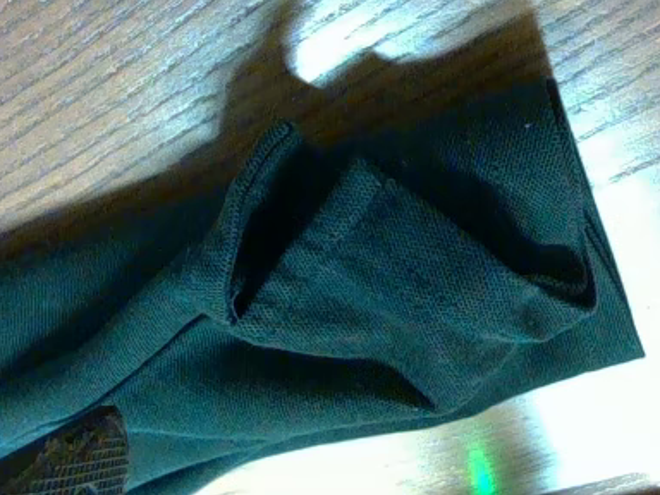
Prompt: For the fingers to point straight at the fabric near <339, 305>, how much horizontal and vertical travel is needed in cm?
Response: 1.3 centimetres left; 0.8 centimetres up

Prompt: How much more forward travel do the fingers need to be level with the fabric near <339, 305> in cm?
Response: 3.5 centimetres

